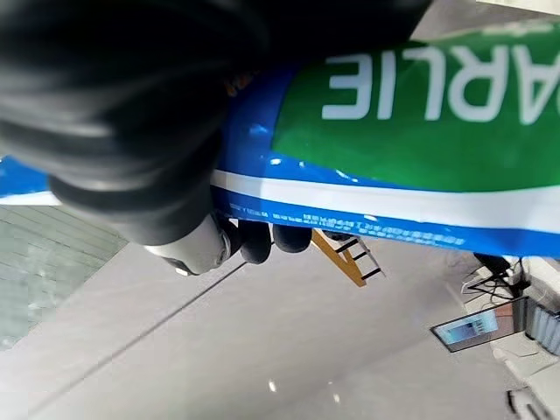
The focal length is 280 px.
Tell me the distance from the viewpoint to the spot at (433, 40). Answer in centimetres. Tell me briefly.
The spot at (433, 40) appears at a camera distance of 6.9 cm.

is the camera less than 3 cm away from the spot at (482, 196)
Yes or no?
No

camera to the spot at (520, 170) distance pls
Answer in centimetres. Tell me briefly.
The spot at (520, 170) appears at a camera distance of 6.6 cm.

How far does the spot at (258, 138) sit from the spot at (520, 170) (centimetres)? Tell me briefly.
The real-world distance between the spot at (520, 170) and the spot at (258, 138) is approximately 6.8 cm.

